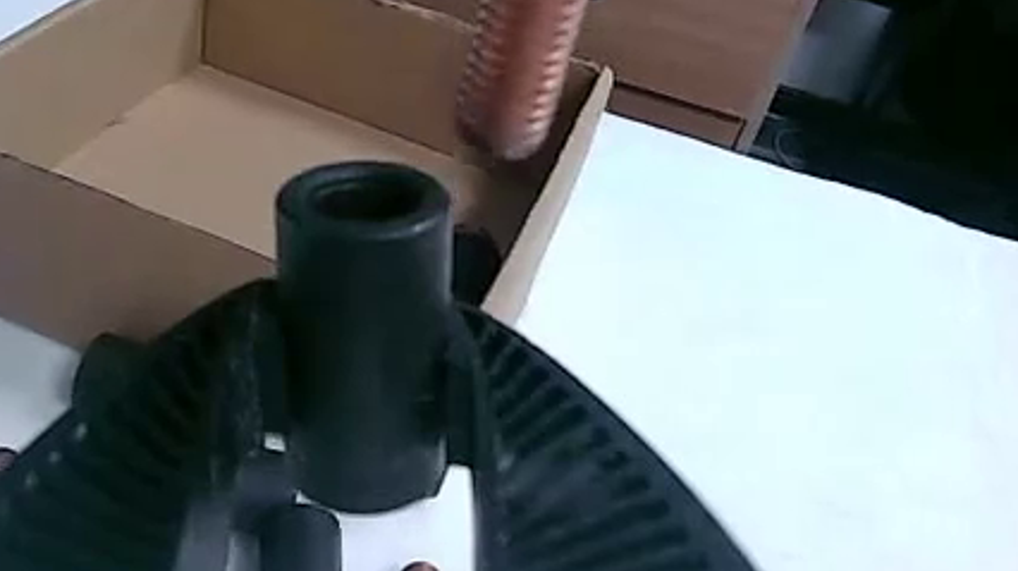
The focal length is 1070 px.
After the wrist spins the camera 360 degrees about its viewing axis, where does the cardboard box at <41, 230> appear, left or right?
left
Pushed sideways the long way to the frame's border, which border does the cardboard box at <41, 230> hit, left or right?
right
